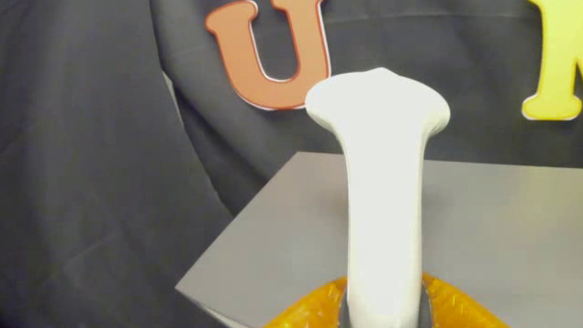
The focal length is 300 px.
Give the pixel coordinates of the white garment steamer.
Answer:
(380, 209)

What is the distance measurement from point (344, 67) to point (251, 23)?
0.230 m

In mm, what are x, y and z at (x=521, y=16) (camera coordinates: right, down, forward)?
(342, -282, 306)

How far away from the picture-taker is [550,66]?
0.315m

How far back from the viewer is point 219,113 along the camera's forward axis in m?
0.680

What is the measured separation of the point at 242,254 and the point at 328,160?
19.4cm

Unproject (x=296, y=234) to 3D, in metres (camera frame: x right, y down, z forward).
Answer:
(0.002, 0.081, 0.292)

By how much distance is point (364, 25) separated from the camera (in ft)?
1.452

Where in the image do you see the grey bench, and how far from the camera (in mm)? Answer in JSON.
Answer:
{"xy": [544, 237], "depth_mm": 182}

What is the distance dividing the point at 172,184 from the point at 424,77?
0.653m

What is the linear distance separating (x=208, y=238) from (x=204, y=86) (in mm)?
480

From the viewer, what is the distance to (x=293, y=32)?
0.505 metres

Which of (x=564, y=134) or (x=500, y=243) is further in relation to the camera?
(x=564, y=134)

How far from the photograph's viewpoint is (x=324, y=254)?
260 millimetres

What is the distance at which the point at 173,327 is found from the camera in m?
0.687

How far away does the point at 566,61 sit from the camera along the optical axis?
11.49 inches

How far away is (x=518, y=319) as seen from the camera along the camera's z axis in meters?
0.136

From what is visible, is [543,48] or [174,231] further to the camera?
[174,231]
